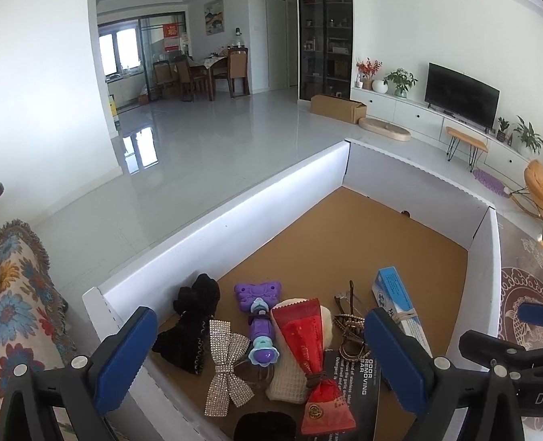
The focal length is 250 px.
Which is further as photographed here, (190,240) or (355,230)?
(355,230)

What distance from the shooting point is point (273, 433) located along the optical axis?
0.133 metres

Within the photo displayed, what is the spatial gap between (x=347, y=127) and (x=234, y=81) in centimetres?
234.0

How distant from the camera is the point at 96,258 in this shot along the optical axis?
1.020 m

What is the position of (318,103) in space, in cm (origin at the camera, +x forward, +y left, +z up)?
(278.0, -59.4, 144.1)

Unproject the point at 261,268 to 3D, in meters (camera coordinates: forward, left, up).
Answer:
(0.314, 0.013, -0.062)

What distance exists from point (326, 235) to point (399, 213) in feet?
0.541

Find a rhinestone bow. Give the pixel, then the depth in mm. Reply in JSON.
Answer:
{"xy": [228, 366], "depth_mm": 171}

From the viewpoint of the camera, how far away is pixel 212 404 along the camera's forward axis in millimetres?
153

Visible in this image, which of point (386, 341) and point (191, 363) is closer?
point (386, 341)

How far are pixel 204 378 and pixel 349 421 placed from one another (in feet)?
0.451

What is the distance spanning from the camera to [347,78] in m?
2.673

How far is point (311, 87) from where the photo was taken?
10.082 feet

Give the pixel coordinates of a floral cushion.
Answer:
[12, 314]

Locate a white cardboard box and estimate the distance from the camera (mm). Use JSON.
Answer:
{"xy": [265, 193], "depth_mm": 299}

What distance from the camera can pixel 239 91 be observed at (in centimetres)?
394.9

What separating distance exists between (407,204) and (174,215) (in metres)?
1.194

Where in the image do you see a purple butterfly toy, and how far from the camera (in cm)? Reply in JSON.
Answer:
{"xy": [259, 318], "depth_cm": 22.0}

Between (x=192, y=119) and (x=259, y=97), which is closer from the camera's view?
(x=192, y=119)

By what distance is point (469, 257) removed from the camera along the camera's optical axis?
1.052ft

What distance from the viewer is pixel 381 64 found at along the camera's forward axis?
238.0 cm

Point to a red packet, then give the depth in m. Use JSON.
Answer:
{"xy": [315, 366], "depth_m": 0.169}
